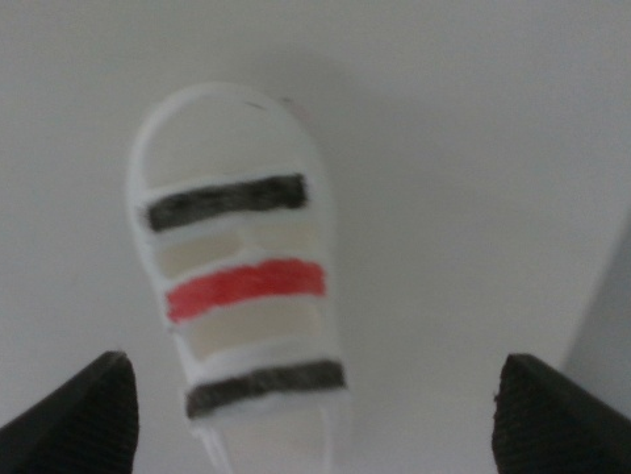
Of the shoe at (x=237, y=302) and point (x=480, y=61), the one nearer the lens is the shoe at (x=237, y=302).
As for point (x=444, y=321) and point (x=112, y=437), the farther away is point (x=444, y=321).
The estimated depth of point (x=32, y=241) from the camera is 7.0 in.
